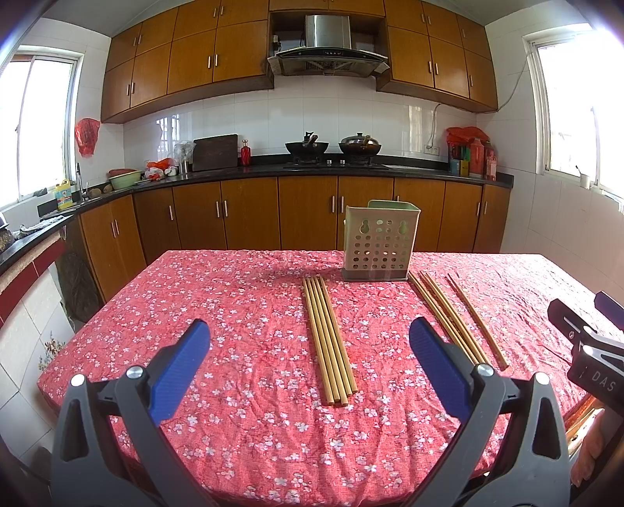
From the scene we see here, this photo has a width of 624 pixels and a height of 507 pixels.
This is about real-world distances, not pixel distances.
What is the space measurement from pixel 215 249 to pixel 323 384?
5.171ft

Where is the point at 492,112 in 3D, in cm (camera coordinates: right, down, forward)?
(173.7, -135.9, 148.3)

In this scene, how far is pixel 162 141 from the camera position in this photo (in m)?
1.80

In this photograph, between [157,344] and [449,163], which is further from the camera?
[449,163]

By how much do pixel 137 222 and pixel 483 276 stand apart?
2099mm

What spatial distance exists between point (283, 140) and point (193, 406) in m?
2.03

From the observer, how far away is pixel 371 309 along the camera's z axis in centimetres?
36.9

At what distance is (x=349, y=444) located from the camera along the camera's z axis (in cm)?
16.9

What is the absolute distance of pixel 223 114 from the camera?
69.40 inches

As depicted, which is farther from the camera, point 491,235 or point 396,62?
point 491,235

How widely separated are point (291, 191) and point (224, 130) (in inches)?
38.89

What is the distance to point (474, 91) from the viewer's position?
1347mm

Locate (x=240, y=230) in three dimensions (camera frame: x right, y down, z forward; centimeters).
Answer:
(-48.4, -16.7, 159.2)

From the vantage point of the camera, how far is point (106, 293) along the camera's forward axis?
1.15 m

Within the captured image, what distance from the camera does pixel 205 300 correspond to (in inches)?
15.22

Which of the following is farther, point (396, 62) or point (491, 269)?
point (396, 62)

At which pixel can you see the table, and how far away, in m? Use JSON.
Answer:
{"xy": [195, 296], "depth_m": 0.396}

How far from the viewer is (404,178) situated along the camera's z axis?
1.48m
